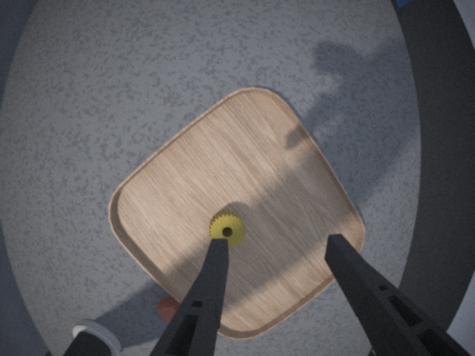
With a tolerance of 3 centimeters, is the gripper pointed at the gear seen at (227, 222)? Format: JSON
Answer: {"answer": false}
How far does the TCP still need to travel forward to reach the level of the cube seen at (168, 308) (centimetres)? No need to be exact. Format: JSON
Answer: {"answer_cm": 9}
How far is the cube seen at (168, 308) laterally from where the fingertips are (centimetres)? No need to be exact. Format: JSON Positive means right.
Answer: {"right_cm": -11}
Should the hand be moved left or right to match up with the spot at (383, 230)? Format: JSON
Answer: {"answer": "right"}
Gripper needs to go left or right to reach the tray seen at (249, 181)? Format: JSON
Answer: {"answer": "left"}
